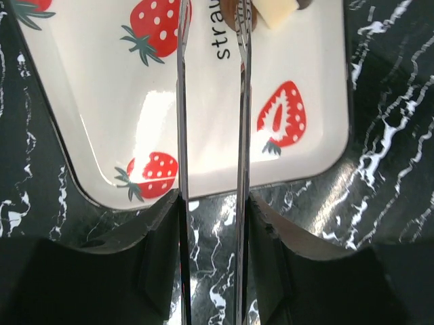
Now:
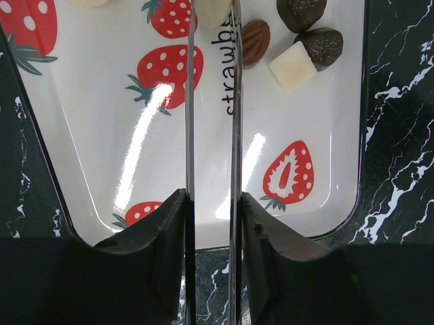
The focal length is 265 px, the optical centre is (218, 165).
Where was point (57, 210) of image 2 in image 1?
[62, 168]
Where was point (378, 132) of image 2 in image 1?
[365, 69]
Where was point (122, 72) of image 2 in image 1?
[116, 24]
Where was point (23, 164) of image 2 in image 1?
[28, 122]
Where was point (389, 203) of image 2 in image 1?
[382, 142]
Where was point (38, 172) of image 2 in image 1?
[42, 130]
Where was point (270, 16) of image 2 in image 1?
out of view
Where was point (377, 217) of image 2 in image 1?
[372, 157]
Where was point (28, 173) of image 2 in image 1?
[33, 132]
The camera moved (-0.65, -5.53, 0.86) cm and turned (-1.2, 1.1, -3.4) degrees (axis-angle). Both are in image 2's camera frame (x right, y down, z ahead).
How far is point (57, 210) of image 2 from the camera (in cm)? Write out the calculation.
In image 1: (62, 168)
Lens distortion: small
With the camera's turn undone = (62, 168) rotated by (1.2, -1.1, 3.4) degrees = (55, 153)
Disparity in y = 153 - 210 = -57 px
Pixels from centre = 153 - 165 = -12 px
Depth = (focal length * move down - pixels from centre * move ahead) / disparity = (265 * (-5.53) - (-12) * 0.86) / (-57) = (-1465.45 - (-10.32)) / (-57) = -1455.13 / (-57) = 25.5 cm
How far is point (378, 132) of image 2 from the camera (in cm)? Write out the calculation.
In image 1: (365, 69)
Lens distortion: small
With the camera's turn undone = (365, 69) rotated by (1.2, -1.1, 3.4) degrees = (365, 72)
Disparity in y = 72 - 132 = -60 px
Pixels from centre = 72 - 165 = -93 px
Depth = (focal length * move down - pixels from centre * move ahead) / disparity = (265 * (-5.53) - (-93) * 0.86) / (-60) = (-1465.45 - (-79.98)) / (-60) = -1385.47 / (-60) = 23.1 cm
